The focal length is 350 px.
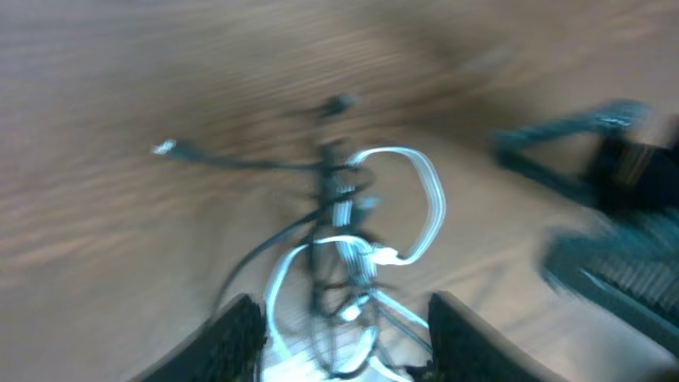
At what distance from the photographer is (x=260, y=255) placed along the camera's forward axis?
0.318 m

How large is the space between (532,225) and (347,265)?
0.220 m

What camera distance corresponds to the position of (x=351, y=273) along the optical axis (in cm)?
33.3

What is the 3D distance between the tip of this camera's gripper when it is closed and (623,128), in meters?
0.193

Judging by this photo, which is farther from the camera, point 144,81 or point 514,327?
point 514,327

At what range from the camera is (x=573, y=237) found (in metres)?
0.120

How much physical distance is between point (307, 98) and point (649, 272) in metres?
0.312

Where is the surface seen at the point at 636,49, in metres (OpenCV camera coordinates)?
(0.423, -0.204, 0.491)

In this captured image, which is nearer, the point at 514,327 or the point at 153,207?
the point at 153,207

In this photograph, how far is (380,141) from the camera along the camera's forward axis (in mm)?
370

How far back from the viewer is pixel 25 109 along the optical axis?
0.302 meters

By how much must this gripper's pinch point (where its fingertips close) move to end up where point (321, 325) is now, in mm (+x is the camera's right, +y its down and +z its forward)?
(-18, 89, 221)

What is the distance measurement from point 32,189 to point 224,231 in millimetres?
162

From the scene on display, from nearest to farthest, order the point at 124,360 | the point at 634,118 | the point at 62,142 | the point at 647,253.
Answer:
the point at 647,253
the point at 634,118
the point at 124,360
the point at 62,142

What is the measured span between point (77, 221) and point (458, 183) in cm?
36.7

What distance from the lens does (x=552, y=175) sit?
0.208 m

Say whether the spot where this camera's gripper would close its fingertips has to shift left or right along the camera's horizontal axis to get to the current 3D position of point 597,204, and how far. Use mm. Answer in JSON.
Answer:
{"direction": "right", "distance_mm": 156}

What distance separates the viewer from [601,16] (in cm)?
49.1

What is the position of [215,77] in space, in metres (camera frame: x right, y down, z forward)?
(-0.127, -0.114, 0.346)

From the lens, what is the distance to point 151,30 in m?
0.343

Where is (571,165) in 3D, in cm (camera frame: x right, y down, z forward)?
(28.1, -3.2, 41.9)

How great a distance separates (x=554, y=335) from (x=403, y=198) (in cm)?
21.9

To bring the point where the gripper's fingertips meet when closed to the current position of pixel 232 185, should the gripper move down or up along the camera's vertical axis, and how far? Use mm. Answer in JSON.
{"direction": "up", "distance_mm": 39}

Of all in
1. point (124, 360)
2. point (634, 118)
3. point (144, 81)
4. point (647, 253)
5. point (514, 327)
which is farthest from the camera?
point (514, 327)

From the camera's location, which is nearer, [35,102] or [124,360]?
[124,360]

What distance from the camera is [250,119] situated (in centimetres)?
34.5
